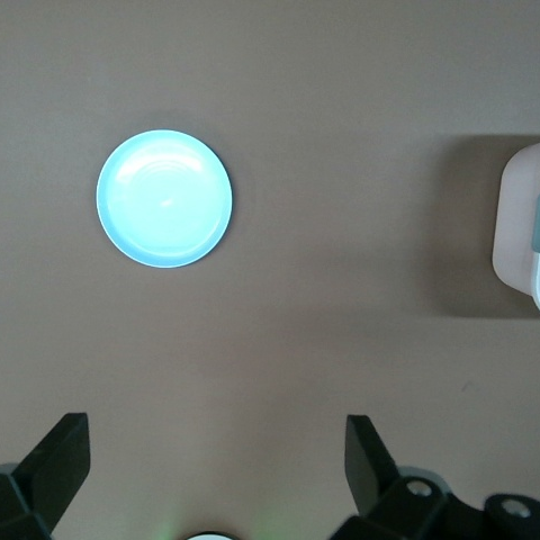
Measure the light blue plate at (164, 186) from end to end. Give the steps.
Real size ≈ 18.5 cm
Opposite edges: (164, 131), (164, 267)
Size in pixels = 267 - 131 = 136 px
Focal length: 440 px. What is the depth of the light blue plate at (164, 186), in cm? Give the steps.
Distance = focal length · real size / size in pixels = 440 · 18.5 / 136 = 59.9 cm
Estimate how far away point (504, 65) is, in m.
0.576
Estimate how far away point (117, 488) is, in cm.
68.9
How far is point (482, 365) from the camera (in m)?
0.649
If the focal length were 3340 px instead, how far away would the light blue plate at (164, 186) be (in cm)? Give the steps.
Distance = focal length · real size / size in pixels = 3340 · 18.5 / 136 = 454.3 cm
